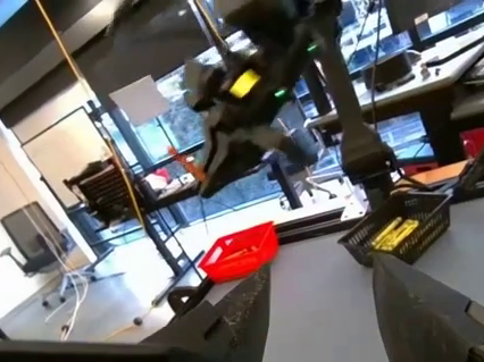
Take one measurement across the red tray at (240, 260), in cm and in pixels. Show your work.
Physical span: about 16.5 cm
Edges: (201, 267), (277, 242)
Apparent span = sqrt((277 - 201)^2 + (267 - 242)^2) = 80 px
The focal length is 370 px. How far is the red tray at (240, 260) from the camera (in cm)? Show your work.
Depth = focal length * physical span / apparent span = 370 * 16.5 / 80 = 76.3 cm
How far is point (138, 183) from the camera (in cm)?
243.8
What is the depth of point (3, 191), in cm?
392.5
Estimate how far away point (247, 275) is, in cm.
73.7
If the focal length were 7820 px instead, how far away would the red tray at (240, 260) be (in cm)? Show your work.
Depth = focal length * physical span / apparent span = 7820 * 16.5 / 80 = 1612.9 cm
